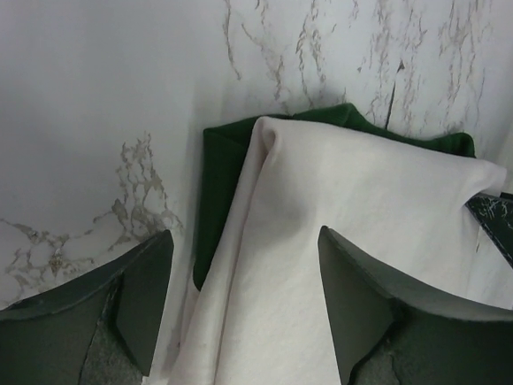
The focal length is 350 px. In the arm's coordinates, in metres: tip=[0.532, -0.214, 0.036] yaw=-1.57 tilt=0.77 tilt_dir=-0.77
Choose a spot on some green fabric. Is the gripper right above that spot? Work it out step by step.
Green fabric: at (227, 142)
Where the gripper would land: (243, 237)
Error right in the image ≈ 0.001 m
Error up in the image ≈ 0.039 m
Image right, in the arm's axes = (cos(yaw), sin(yaw)) = (cos(-1.57), sin(-1.57)) = (0.001, -1.000)
Image up, in the arm's axes = (-sin(yaw), cos(yaw)) = (1.000, 0.001)
Move = error right × image right + error up × image up = 0.001 × (0.001, -1.000) + 0.039 × (1.000, 0.001) = (0.039, -0.001) m
Target = tip + move = (0.532, -0.214) + (0.039, -0.001) = (0.571, -0.215) m
Distance to move = √(0.039² + (-0.001)²) = 0.039 m
Lined up (within 0.02 m)? 0.039 ≥ 0.02, so no
